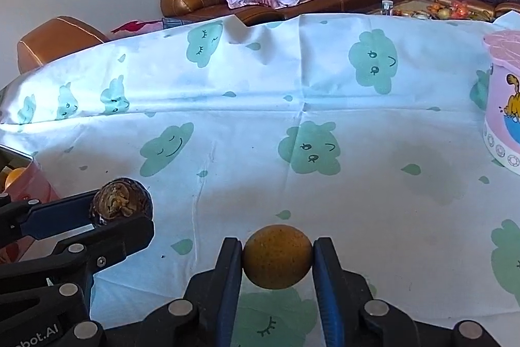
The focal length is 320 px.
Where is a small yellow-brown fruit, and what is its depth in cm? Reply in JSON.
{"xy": [277, 257], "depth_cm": 11.1}
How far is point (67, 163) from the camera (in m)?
0.27
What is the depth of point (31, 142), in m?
0.32
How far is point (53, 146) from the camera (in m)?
0.30
